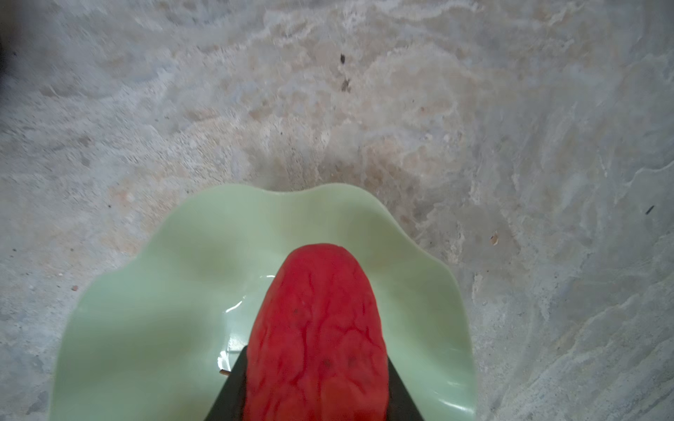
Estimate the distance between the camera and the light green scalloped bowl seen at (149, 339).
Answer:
13.9 centimeters
